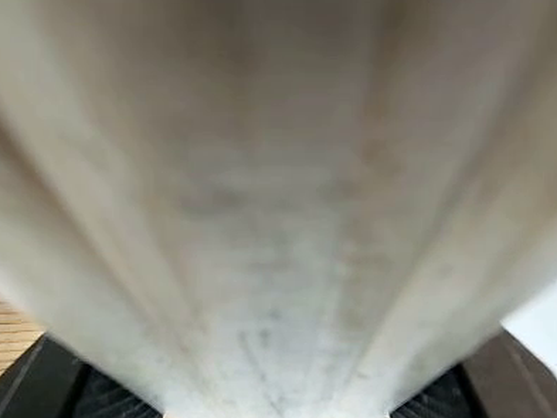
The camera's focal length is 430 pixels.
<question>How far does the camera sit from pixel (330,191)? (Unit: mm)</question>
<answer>I'd say 45 millimetres.</answer>
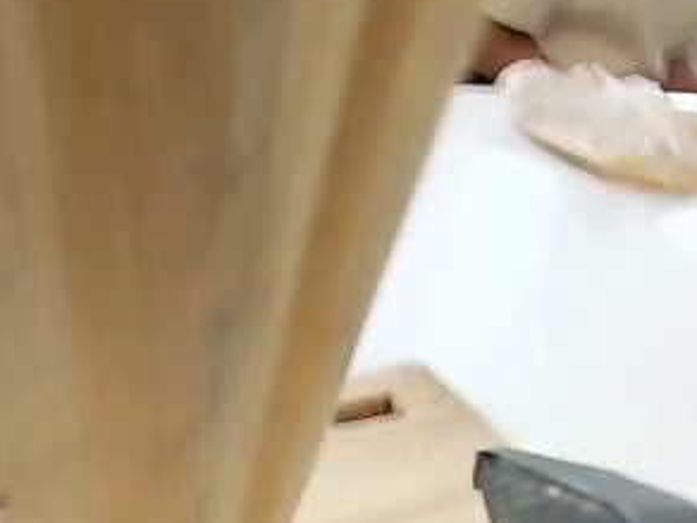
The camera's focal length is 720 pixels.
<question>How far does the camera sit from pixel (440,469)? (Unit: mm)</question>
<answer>I'd say 266 millimetres.</answer>
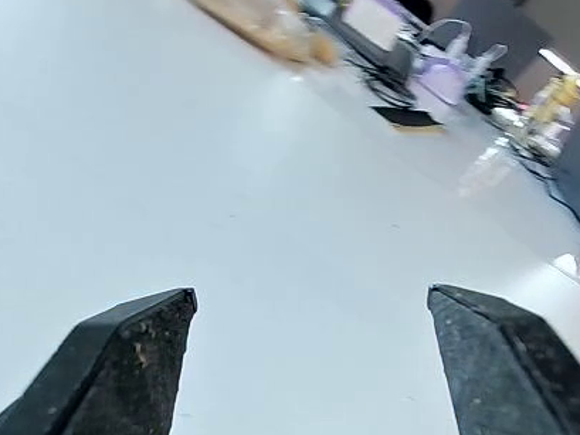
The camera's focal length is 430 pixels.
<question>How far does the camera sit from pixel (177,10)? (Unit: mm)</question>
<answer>I'd say 449 millimetres.</answer>
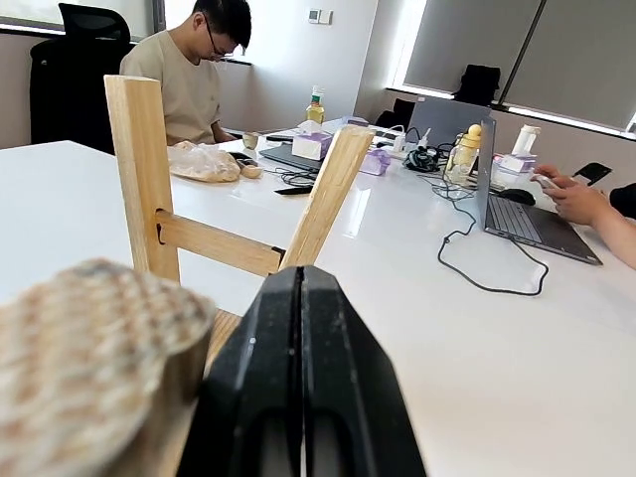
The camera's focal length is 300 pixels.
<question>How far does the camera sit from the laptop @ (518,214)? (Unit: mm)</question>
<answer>I'd say 785 millimetres.</answer>
